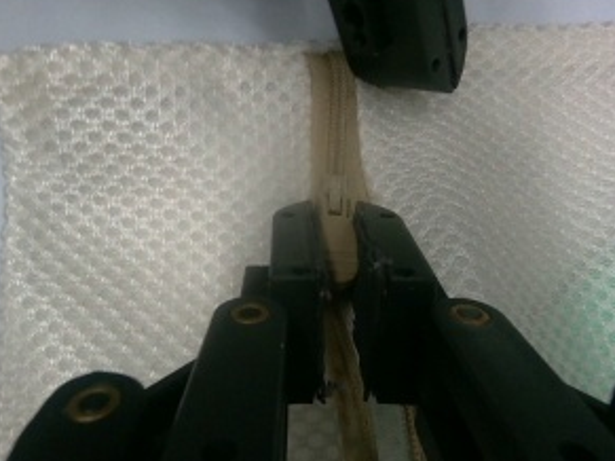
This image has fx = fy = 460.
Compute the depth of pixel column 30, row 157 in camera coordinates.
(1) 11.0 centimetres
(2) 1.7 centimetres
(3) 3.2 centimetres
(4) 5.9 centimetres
(1) 11.0 centimetres
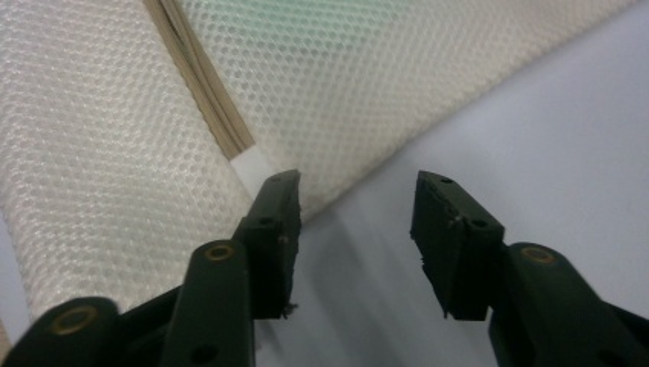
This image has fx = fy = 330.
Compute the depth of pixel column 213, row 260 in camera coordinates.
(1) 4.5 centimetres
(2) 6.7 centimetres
(2) 6.7 centimetres
